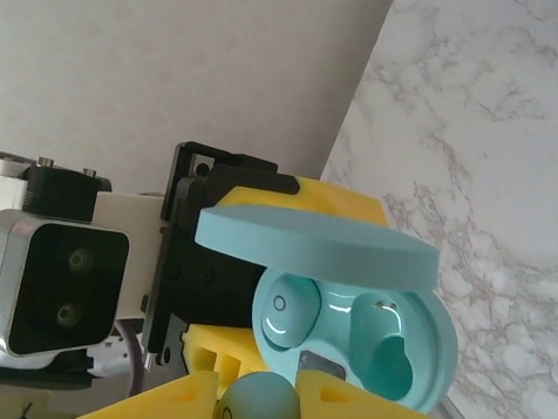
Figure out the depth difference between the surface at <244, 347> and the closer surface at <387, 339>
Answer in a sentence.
Compared with the surface at <387, 339>, the surface at <244, 347> is farther from the lens by 1.2 inches.
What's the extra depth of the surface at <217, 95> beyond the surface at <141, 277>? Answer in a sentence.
The surface at <217, 95> is more remote from the camera than the surface at <141, 277> by 19.7 inches.
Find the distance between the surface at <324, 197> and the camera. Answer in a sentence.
In camera coordinates, the surface at <324, 197> has a depth of 5.4 inches.
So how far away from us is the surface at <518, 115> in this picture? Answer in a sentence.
The camera sees the surface at <518, 115> at a depth of 17.4 inches.
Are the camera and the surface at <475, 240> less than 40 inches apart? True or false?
True.
